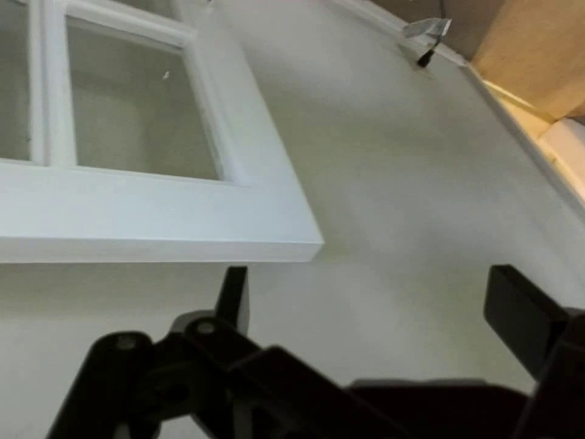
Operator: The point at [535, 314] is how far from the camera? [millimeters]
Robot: 131 mm
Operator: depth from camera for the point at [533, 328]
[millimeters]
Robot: 132 mm
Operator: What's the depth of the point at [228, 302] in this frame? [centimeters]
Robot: 13.2 cm
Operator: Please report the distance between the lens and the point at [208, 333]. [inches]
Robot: 4.5 in
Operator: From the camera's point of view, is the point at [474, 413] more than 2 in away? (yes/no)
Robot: yes
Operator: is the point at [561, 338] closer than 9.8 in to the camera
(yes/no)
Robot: yes
